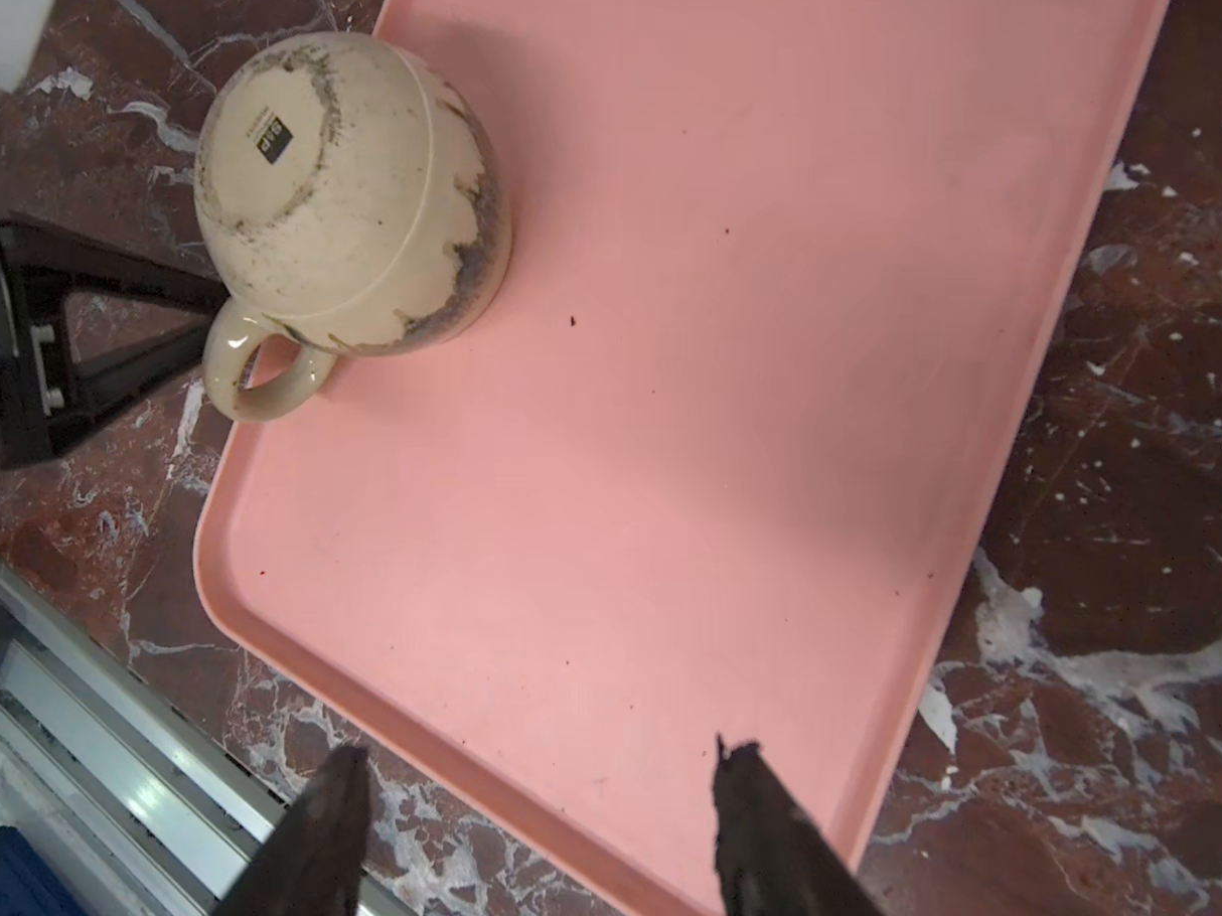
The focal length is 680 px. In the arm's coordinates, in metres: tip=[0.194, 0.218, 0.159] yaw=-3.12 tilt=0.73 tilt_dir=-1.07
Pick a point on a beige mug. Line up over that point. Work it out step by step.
Beige mug: pixel (345, 199)
Where the gripper would land: (691, 621)
Error right in the picture ~ -0.080 m
Error up in the picture ~ 0.118 m
Picture right, in the arm's axes = (cos(yaw), sin(yaw)) = (cos(-3.12), sin(-3.12)) = (-1.000, -0.022)
Picture up, in the arm's axes = (-sin(yaw), cos(yaw)) = (0.022, -1.000)
Move = error right * picture right + error up * picture up = -0.080 * (-1.000, -0.022) + 0.118 * (0.022, -1.000) = (0.083, -0.116) m
Goal = tip + move = (0.194, 0.218) + (0.083, -0.116) = (0.277, 0.102) m
Length of the move = sqrt(0.083**2 + (-0.116)**2) = 0.143 m
Already lined up (within 0.02 m)? 0.143 >= 0.02, so no
